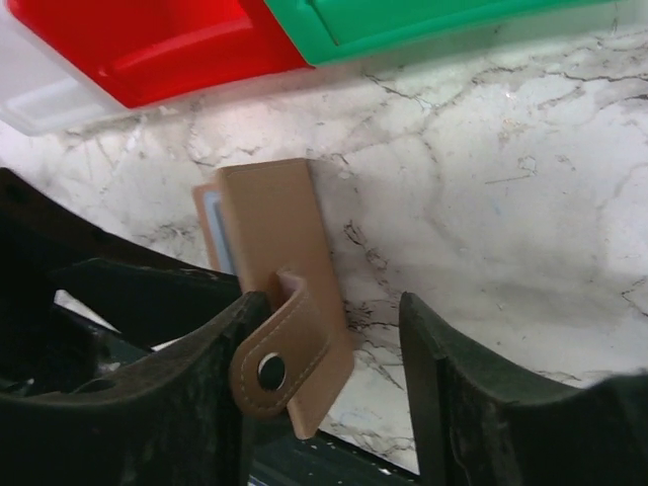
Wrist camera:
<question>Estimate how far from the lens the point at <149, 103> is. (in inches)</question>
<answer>roughly 9.0 in</answer>
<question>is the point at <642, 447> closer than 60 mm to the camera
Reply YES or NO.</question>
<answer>YES</answer>
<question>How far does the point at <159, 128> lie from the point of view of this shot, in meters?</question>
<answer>roughly 0.280 m</answer>
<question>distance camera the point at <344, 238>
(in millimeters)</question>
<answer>roughly 219 mm</answer>
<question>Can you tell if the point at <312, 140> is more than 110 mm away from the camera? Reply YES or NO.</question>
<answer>YES</answer>
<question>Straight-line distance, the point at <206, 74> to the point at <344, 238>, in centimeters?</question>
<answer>roughly 9.9 cm</answer>
